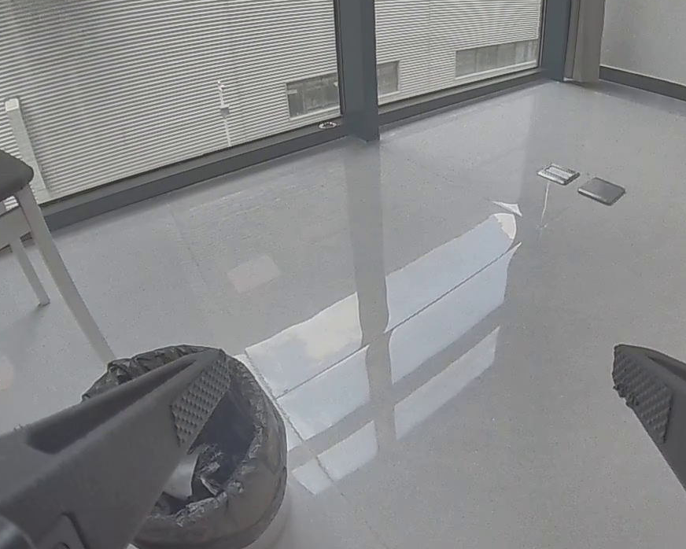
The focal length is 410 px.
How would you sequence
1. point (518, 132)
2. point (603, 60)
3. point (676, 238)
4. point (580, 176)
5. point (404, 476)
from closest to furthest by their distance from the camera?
point (404, 476) → point (676, 238) → point (580, 176) → point (518, 132) → point (603, 60)

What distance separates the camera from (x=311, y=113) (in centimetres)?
153.8

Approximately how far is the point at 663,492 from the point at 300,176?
4.143ft

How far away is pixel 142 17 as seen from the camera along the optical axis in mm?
1046

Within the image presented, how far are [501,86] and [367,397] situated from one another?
1.864 metres

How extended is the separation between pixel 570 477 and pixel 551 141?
1.298 meters

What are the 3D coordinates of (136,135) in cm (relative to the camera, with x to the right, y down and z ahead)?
(-69.7, -41.6, 124.4)

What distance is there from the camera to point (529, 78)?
2002 mm

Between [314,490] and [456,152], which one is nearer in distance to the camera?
[314,490]

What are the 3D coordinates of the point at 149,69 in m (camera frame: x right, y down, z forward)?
(-0.647, -0.607, 1.148)

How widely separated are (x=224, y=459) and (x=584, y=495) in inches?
19.39

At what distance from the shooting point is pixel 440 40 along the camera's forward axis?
5.365 feet

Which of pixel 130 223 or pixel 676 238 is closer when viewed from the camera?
pixel 676 238

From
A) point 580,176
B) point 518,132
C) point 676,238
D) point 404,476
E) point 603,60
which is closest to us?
point 404,476

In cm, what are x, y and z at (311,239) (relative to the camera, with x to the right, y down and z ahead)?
(-8.5, -9.0, 108.6)

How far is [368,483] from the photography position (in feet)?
2.002

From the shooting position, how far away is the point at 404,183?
126.8 cm

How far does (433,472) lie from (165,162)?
124.4 cm

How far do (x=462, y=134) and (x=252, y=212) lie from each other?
2.946ft

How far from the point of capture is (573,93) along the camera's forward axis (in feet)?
6.129

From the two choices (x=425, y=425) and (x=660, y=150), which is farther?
(x=660, y=150)

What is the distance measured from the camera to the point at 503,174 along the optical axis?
1.257 metres

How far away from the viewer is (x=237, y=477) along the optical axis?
39.4cm
